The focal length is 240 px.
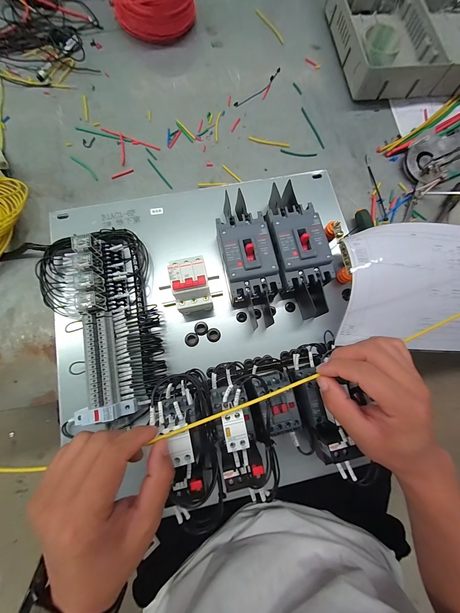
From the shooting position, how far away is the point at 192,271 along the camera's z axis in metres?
0.342

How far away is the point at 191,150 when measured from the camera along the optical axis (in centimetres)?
49.4

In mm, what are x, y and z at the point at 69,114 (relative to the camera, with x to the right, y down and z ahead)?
(-338, -404, 502)

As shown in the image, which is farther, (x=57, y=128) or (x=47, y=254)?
(x=57, y=128)

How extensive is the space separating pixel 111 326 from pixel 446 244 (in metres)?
0.523

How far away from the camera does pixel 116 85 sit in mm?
528

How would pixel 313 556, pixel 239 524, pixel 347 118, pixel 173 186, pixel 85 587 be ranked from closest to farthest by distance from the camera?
pixel 85 587, pixel 313 556, pixel 239 524, pixel 173 186, pixel 347 118

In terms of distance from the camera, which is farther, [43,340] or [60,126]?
[60,126]

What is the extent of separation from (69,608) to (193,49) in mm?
921

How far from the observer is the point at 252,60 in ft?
1.808

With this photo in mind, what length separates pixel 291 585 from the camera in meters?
0.290

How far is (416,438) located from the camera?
0.205 meters

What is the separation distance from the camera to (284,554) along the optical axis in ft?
1.023

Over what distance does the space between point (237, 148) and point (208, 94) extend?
0.161m

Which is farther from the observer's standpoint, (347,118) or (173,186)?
(347,118)

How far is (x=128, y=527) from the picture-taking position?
0.607 feet

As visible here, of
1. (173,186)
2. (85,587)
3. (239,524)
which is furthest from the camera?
(173,186)

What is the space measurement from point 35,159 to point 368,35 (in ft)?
2.442

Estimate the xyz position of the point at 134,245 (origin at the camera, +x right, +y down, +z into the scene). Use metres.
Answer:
(-0.160, -0.102, 0.399)

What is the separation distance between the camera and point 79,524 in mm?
161

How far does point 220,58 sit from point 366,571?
98.3cm

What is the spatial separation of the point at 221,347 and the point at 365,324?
0.224 metres

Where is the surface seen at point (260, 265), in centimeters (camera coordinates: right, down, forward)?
(4.5, -6.1, 34.8)
